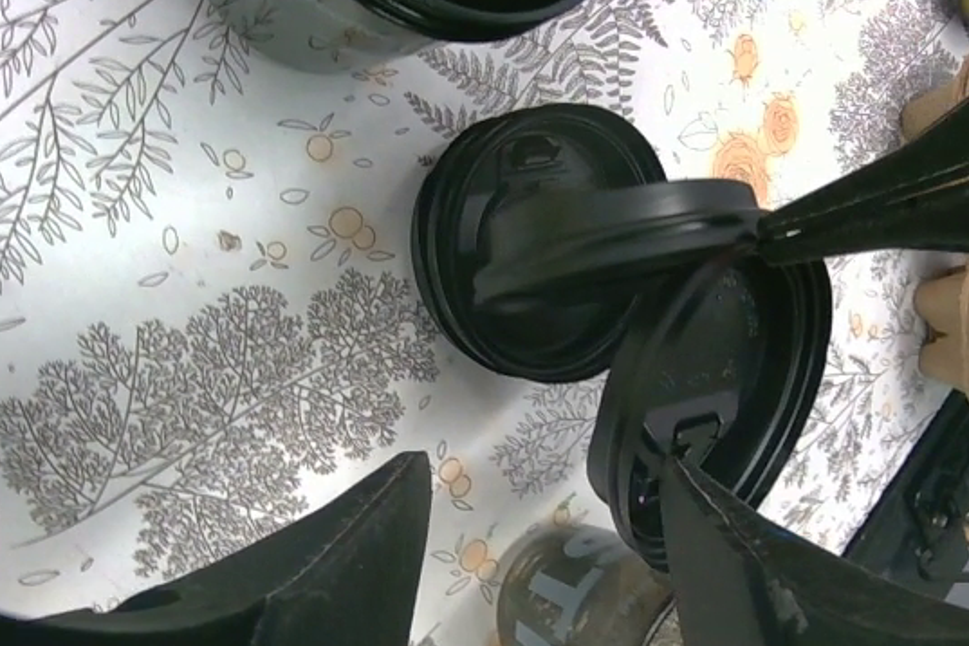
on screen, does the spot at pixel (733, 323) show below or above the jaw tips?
Above

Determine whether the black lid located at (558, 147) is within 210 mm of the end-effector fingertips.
Yes

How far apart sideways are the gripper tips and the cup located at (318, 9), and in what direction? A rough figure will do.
Left: 5 cm

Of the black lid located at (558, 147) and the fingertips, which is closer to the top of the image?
The black lid located at (558, 147)

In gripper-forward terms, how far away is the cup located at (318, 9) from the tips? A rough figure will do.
8 cm

